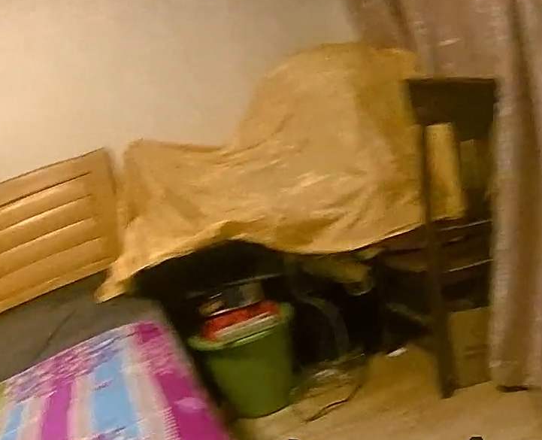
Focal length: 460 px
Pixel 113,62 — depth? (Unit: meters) 2.05 meters.
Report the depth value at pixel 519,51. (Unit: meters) 1.10 meters.
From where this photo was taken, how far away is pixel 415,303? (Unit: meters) 1.48 meters.
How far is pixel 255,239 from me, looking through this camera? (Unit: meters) 1.45 meters.
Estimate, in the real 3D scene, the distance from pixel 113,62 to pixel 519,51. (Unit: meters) 1.73 meters.
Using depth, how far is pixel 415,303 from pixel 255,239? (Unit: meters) 0.58 meters.
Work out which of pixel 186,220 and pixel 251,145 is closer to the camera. Pixel 186,220.
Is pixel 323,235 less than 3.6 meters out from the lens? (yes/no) Yes.
